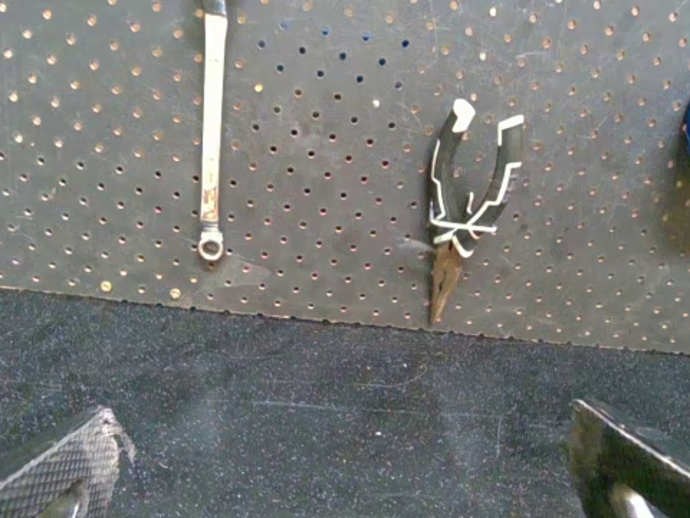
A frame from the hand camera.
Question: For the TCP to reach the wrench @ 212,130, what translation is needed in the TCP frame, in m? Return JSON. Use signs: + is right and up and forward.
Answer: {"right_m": -0.096, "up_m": 0.012, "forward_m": 0.244}

